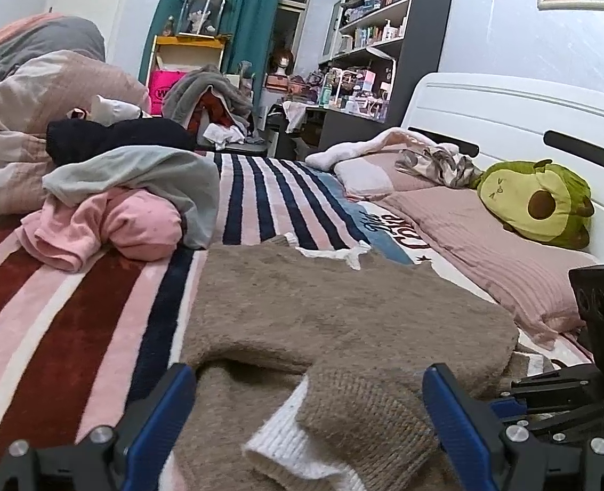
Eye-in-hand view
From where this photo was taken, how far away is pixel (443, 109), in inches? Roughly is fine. ~52 inches
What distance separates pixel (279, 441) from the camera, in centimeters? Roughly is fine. ~15 centimeters
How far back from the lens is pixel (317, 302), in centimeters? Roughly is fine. ~34 centimeters
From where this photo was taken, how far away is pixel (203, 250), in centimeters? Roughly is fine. ~49 centimeters
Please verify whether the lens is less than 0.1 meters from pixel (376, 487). No
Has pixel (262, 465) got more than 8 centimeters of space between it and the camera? Yes
